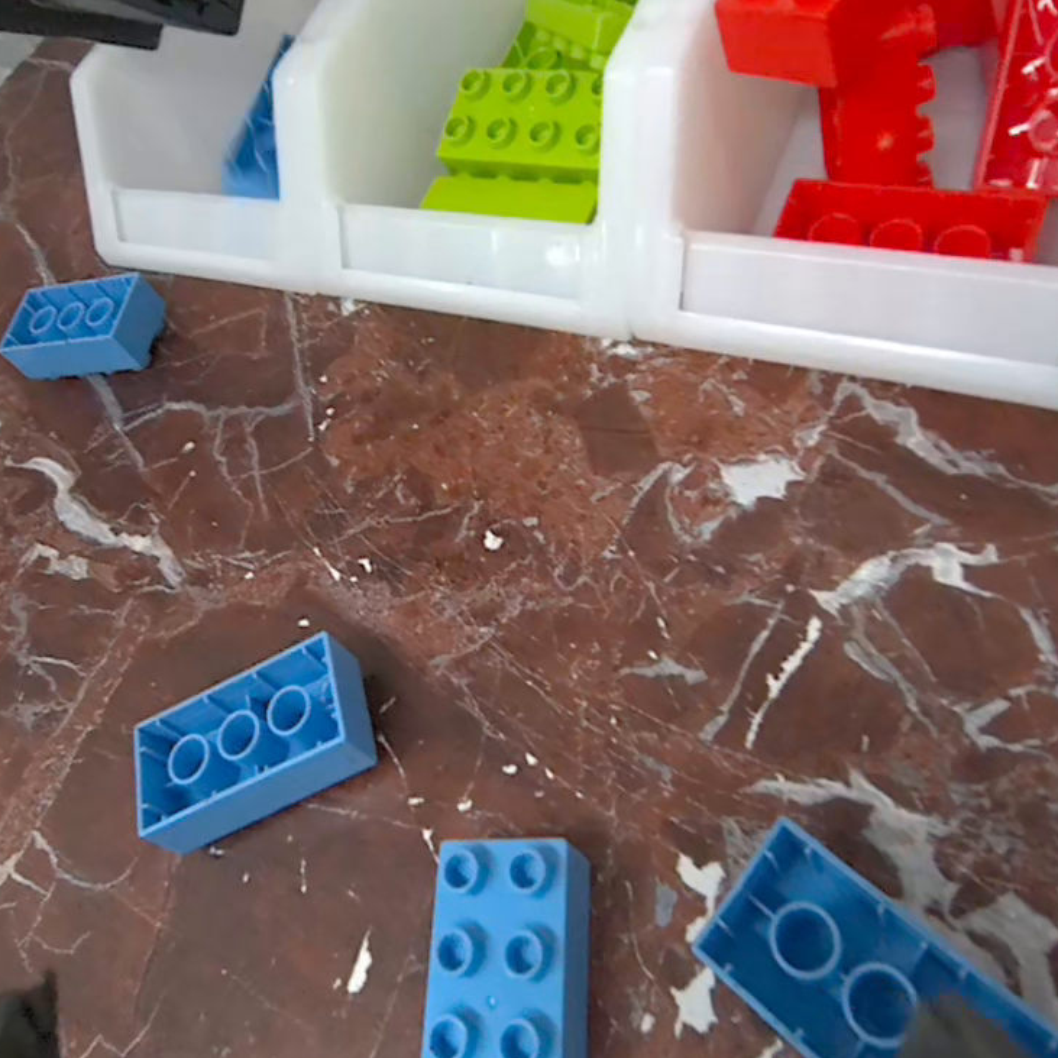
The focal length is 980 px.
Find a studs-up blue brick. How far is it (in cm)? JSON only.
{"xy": [504, 1012], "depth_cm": 20.9}
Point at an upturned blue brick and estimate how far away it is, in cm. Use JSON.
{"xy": [856, 961], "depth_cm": 18.8}
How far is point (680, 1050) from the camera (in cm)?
20.9
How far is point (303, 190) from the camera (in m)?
0.33
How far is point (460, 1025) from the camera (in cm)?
20.6
